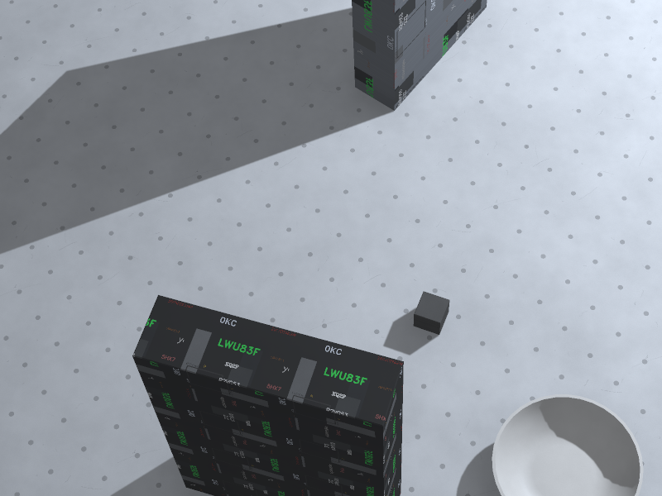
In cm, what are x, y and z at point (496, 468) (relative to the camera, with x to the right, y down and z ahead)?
(15.6, 20.8, 126.2)

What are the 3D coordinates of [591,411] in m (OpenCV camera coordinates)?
(0.252, 0.158, 1.294)

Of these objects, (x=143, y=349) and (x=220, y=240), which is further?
(x=220, y=240)

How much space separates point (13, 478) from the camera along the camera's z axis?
131.0 cm

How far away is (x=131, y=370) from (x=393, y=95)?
1.368ft

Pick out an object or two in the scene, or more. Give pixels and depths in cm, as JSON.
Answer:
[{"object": "block", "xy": [431, 312], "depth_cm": 134.8}]

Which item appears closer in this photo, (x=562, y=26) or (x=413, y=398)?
(x=413, y=398)

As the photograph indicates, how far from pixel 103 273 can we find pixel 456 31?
485 mm

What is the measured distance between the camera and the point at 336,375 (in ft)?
3.32

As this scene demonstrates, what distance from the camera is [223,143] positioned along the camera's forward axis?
1.49m

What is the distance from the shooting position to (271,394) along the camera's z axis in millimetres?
1007

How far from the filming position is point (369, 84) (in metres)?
1.50

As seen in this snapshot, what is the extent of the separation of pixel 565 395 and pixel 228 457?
34.2 centimetres

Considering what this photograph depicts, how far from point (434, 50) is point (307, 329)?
0.36 meters

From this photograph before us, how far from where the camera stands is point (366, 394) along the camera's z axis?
1.00 metres

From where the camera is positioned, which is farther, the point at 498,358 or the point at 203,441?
the point at 498,358

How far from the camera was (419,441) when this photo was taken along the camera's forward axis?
131.2 centimetres

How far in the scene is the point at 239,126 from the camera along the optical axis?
1.50m
